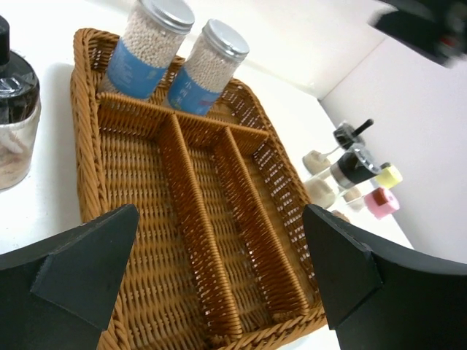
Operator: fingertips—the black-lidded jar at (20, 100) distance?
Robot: 0.156 m
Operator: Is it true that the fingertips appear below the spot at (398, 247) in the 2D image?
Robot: no
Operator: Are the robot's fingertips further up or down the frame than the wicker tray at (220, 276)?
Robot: up
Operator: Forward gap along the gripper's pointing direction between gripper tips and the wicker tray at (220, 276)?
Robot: 0.010 m
